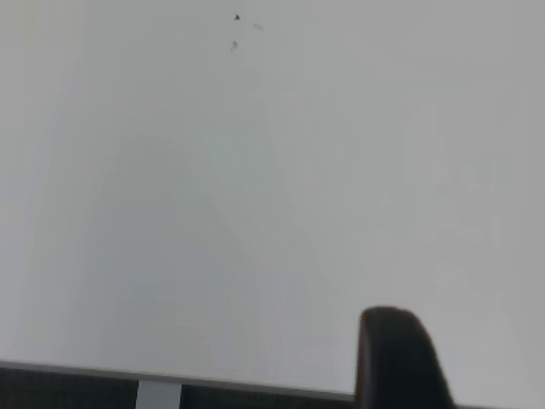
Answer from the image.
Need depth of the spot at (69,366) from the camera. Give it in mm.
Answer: Roughly 484 mm from the viewpoint.
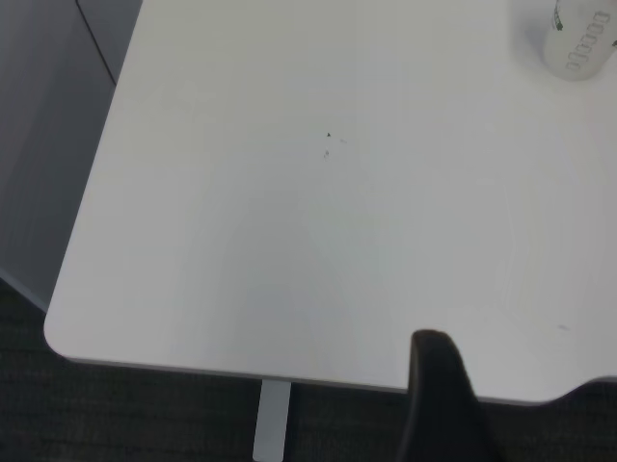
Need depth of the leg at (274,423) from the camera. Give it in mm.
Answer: Roughly 1350 mm from the viewpoint.
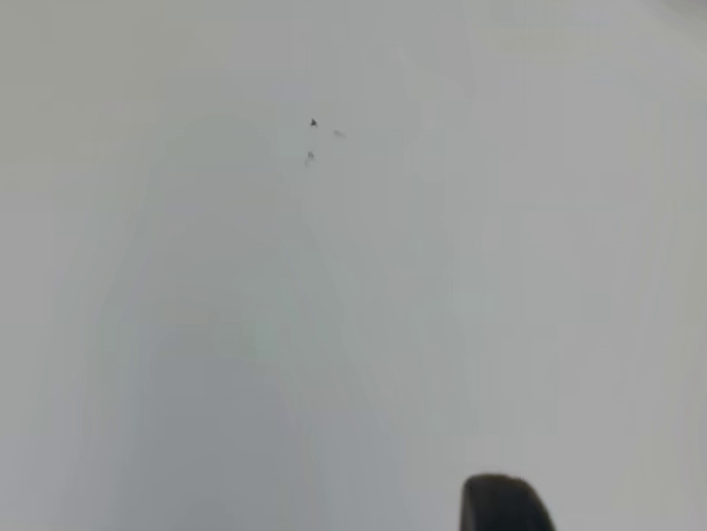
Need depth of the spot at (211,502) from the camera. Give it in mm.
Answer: Roughly 485 mm from the viewpoint.
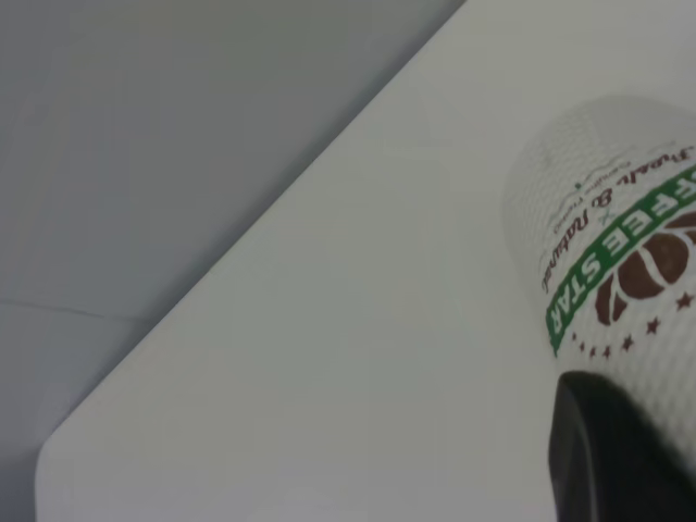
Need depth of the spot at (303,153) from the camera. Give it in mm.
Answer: Roughly 386 mm from the viewpoint.
